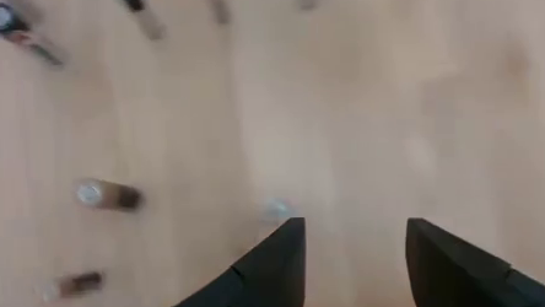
(1) Find the gripper displacement, left-right and up-down in the camera view, that aligns it with the battery at 3,21. In inches, please.
Solution: 6 to the left, then 2 up
